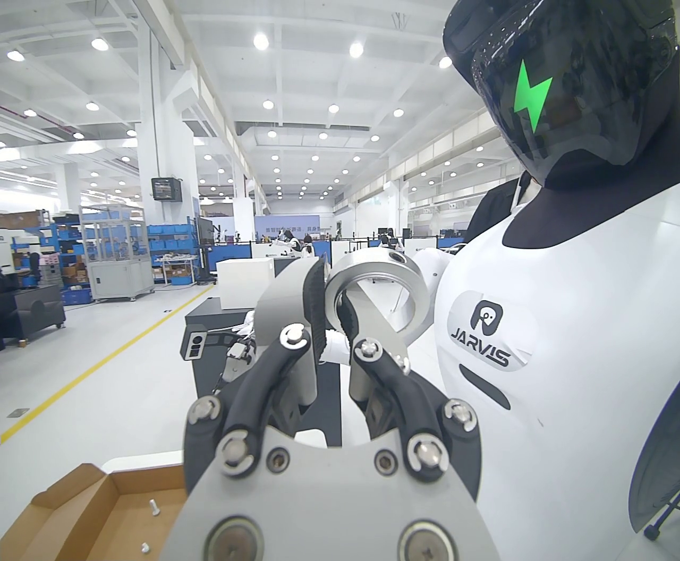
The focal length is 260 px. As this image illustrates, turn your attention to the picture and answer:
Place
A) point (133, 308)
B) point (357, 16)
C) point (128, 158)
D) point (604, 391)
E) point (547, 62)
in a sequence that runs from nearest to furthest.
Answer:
point (604, 391) < point (547, 62) < point (357, 16) < point (133, 308) < point (128, 158)

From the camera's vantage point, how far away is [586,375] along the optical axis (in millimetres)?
165

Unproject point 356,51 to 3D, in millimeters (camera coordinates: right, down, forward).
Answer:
(447, -4264, 4443)

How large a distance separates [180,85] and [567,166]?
20.454 ft

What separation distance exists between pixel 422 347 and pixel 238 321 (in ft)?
7.308

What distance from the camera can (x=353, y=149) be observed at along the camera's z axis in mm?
7516

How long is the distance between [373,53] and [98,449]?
21.528 feet

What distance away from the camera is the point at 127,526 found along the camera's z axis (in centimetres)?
46.4

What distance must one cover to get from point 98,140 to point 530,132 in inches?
349.87

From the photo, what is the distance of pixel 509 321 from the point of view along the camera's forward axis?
217 mm

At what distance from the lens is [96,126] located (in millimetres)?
5727

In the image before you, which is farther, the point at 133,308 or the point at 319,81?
the point at 319,81

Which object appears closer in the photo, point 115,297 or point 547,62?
point 547,62

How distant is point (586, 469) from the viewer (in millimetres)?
171

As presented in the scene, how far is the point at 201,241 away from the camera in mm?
6015

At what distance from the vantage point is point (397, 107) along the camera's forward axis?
5.997 meters

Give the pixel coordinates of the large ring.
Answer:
(383, 276)

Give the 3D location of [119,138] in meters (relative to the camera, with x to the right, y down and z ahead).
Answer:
(-5.170, -3.548, 5.826)
